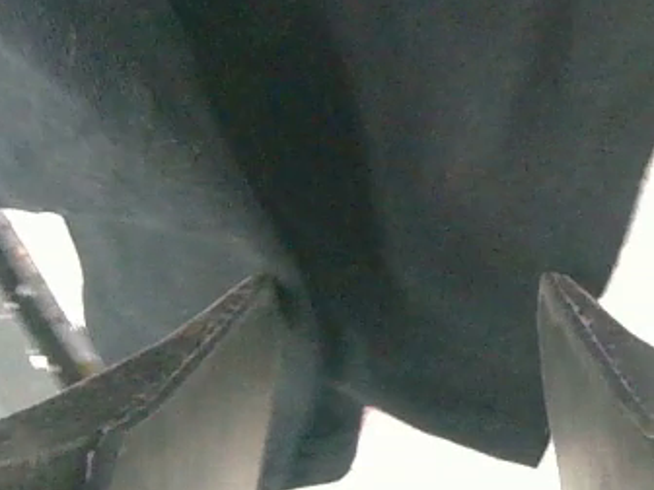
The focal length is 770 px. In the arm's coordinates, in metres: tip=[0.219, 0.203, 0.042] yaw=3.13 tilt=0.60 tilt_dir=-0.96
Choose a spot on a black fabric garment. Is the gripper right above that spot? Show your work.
Black fabric garment: at (339, 6)
Where the gripper would land: (445, 249)
Gap right in the picture ≈ -0.024 m
Gap up in the picture ≈ 0.050 m
Picture right, in the arm's axes = (cos(yaw), sin(yaw)) = (cos(3.13), sin(3.13)) = (-1.000, 0.012)
Picture up, in the arm's axes = (-sin(yaw), cos(yaw)) = (-0.012, -1.000)
Move = gap right × picture right + gap up × picture up = -0.024 × (-1.000, 0.012) + 0.050 × (-0.012, -1.000) = (0.023, -0.050) m
New position = tip + move = (0.219, 0.203) + (0.023, -0.050) = (0.242, 0.153) m
Distance to move = √(0.023² + (-0.050)²) = 0.055 m
Lined up (within 0.02 m)? 0.055 ≥ 0.02, so no
